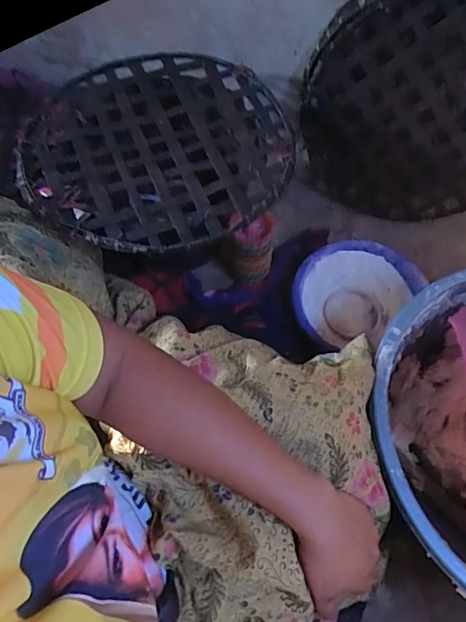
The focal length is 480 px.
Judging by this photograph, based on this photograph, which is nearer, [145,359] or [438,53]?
[145,359]

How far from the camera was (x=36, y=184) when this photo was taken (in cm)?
61.0

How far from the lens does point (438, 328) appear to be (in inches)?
27.02

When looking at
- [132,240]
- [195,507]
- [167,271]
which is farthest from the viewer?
[167,271]

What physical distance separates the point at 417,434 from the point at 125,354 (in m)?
0.431

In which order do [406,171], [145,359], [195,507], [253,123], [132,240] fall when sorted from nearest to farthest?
[145,359] → [195,507] → [132,240] → [253,123] → [406,171]

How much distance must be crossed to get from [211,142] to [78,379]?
0.437 meters

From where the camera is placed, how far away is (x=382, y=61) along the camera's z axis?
0.717 m

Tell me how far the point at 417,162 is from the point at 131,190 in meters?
0.515

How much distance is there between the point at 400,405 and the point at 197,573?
0.388 meters

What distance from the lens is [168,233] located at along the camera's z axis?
0.585 m

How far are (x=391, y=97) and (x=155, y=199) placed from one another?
16.93 inches

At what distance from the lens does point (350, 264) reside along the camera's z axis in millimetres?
806

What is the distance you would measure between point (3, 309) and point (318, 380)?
0.309 m

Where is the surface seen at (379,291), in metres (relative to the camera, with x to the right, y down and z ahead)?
(0.241, -0.032, 0.797)

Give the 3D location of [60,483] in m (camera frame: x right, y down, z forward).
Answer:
(-0.100, 0.100, 0.280)

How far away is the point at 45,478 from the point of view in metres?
0.267

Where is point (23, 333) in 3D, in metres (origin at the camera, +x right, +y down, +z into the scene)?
(-0.128, 0.014, 0.296)

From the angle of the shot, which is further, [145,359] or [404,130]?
[404,130]

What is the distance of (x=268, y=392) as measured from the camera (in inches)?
18.22

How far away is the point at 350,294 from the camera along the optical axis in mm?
795

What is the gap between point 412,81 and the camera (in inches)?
29.70

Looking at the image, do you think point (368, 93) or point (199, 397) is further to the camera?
point (368, 93)
